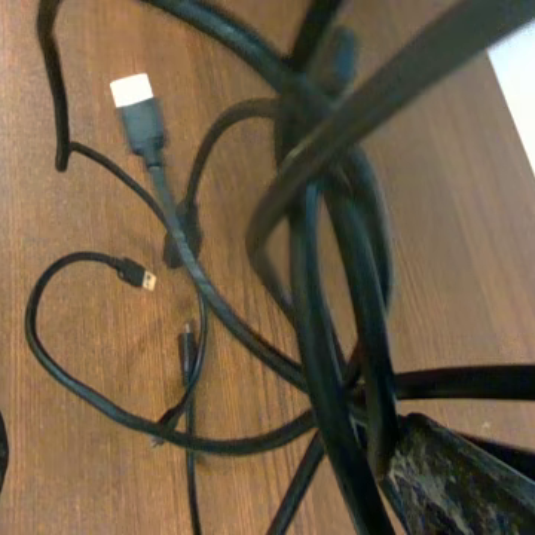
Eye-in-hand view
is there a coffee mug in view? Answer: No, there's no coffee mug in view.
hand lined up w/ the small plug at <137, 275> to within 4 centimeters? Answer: No.
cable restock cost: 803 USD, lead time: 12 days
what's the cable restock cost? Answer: 803 USD
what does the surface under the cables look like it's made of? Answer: It looks like brown wood or a wood-grain finish.
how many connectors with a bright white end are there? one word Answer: One
